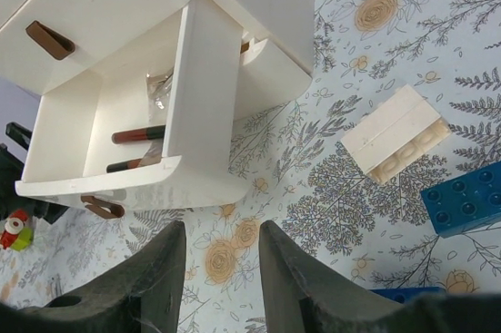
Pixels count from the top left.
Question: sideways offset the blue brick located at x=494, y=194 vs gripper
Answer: 166 millimetres right

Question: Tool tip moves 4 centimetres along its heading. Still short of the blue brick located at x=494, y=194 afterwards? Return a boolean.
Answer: true

